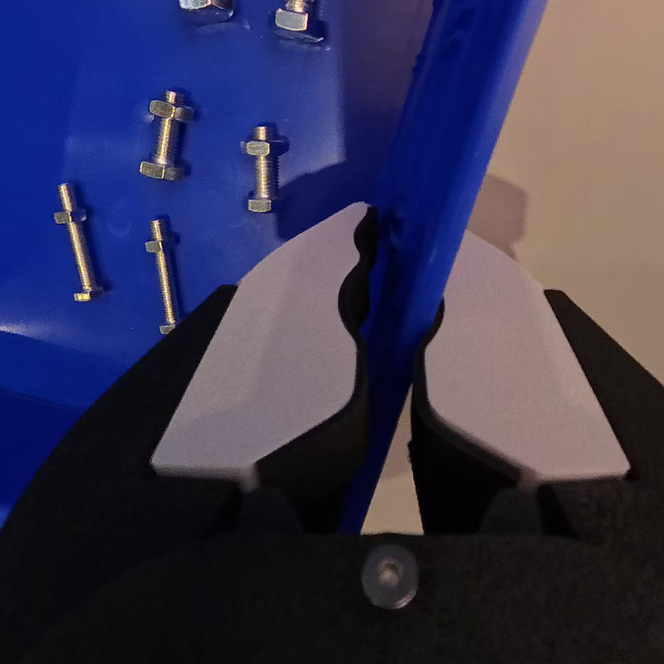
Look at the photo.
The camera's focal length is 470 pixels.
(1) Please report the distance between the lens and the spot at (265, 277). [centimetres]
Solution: Around 9.8 cm
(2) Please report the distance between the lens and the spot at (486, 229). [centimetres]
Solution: Around 17.6 cm
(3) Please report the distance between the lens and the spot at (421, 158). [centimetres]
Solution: Around 10.7 cm
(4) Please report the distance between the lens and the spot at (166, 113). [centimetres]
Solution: Around 16.0 cm
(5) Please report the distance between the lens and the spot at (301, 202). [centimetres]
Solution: Around 17.5 cm
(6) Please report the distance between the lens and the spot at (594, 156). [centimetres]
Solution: Around 15.9 cm
